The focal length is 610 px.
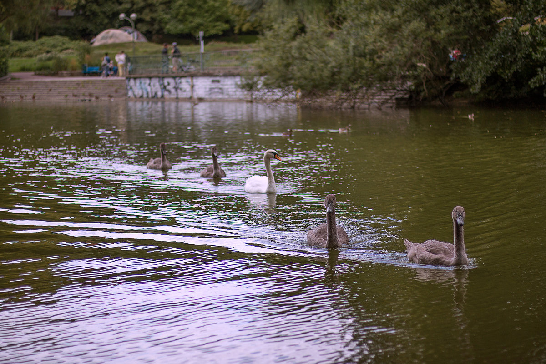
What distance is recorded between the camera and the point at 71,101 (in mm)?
52062

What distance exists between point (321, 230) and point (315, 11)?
33.0 meters

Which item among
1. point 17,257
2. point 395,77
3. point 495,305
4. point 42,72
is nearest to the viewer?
point 495,305

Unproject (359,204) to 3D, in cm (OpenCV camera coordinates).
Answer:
(162, 42, 1148)

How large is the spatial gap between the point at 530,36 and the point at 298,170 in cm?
1548

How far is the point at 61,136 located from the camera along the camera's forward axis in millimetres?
24094

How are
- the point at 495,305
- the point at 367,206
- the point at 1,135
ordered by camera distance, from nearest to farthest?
1. the point at 495,305
2. the point at 367,206
3. the point at 1,135

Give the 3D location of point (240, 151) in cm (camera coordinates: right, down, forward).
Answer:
(-101, -96, 1930)

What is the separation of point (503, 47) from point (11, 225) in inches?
919

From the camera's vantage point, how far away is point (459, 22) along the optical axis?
29.5m

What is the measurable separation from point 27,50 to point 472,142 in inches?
2578

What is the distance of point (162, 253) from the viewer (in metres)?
8.73

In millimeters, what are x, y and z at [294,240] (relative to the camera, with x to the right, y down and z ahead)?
(323, 901, 9328)

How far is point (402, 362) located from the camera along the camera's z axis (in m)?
5.42

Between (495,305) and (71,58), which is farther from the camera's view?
(71,58)

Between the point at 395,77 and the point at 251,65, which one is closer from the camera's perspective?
the point at 395,77

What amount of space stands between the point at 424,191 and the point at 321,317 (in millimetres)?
6587

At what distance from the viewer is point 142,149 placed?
20.1 meters

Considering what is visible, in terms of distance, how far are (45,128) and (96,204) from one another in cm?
1694

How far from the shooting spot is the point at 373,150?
59.6ft

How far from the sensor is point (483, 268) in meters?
7.78

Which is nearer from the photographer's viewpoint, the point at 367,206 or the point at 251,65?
the point at 367,206

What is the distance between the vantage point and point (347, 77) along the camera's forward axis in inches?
1273
